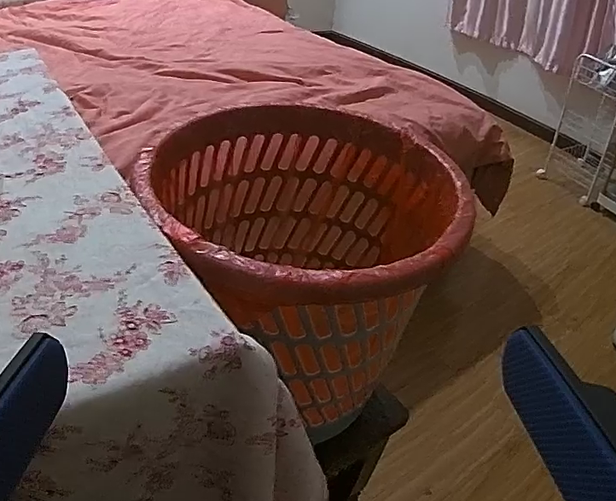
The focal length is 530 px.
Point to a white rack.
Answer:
(604, 134)

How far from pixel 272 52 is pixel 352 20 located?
1.950 m

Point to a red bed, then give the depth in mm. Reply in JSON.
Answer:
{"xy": [202, 55], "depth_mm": 1453}

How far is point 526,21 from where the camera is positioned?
2.233 meters

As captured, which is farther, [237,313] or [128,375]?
[237,313]

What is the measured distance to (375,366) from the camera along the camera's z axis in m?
0.423

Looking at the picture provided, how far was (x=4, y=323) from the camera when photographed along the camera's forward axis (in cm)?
23.6

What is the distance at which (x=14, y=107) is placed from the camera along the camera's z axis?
44.1 centimetres

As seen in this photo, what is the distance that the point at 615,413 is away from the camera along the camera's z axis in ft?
0.255

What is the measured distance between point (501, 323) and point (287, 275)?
1.160 meters

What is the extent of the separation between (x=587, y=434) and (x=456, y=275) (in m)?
1.455

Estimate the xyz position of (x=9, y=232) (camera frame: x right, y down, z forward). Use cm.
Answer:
(-18.6, -0.7, 29.3)

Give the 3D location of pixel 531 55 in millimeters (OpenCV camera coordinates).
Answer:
(1101, -918, 2290)

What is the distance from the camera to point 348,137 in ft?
1.720

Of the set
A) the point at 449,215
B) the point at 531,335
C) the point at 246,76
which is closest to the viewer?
the point at 531,335

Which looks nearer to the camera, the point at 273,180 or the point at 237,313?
the point at 237,313

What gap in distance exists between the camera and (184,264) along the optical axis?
0.294 m

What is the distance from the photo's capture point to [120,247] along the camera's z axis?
29.7 cm

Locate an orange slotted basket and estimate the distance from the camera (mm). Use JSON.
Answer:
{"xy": [313, 218], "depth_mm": 575}

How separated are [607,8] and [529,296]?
1.420 m
